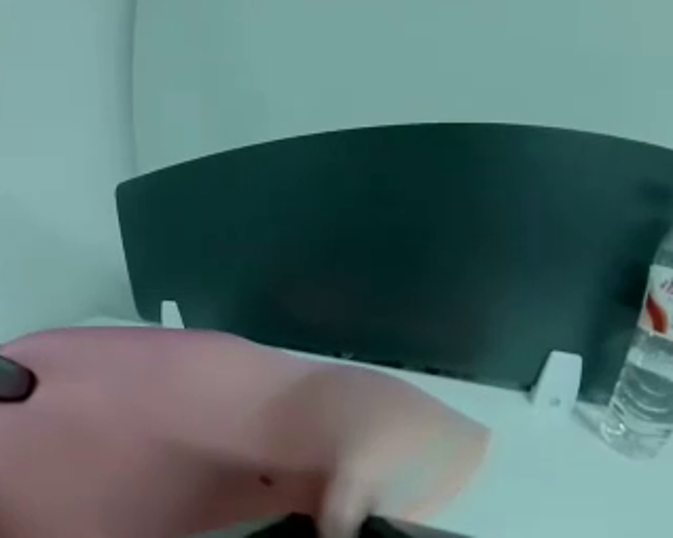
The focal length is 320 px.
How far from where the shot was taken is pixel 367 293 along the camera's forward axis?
33.7 centimetres

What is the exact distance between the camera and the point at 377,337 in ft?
1.12

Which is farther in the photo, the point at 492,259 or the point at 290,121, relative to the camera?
the point at 290,121

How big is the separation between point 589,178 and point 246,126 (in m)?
0.54

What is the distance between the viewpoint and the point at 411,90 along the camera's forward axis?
0.46 meters

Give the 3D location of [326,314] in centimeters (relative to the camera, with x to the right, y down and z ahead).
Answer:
(-1.1, 5.1, 36.3)

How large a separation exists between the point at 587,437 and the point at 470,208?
0.23 metres

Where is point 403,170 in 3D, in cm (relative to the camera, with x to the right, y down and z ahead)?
(6.1, -9.2, 29.9)

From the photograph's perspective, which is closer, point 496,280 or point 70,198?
point 496,280

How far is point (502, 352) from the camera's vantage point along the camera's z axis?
11.20 inches

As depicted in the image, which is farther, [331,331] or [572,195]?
[331,331]

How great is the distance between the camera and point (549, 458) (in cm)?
19.2

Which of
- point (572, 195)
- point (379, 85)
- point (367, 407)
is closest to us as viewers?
point (367, 407)

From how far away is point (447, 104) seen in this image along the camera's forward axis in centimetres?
44.6

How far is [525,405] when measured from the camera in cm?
26.7

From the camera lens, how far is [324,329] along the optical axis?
0.37 meters

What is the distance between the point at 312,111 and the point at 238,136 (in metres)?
0.15

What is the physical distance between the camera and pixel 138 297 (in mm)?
515

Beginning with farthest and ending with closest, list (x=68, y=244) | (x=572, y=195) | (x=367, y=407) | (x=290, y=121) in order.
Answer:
(x=68, y=244) > (x=290, y=121) > (x=572, y=195) > (x=367, y=407)

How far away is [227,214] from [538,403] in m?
0.41

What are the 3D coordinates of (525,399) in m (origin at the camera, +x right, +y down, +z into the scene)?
(0.196, 0.124, 0.277)

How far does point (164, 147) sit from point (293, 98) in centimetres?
32.9

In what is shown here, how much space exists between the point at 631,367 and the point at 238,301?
433mm
